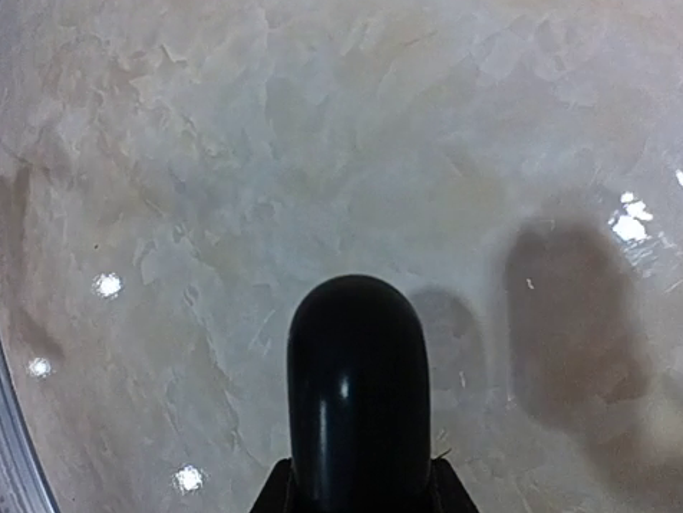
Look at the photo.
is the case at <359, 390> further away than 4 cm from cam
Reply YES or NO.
YES.
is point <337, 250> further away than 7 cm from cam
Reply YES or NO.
YES.
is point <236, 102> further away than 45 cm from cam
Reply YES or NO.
NO.
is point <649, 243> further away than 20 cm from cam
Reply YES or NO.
NO.
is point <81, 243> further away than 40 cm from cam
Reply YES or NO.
NO.
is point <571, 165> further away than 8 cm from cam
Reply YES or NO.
YES.
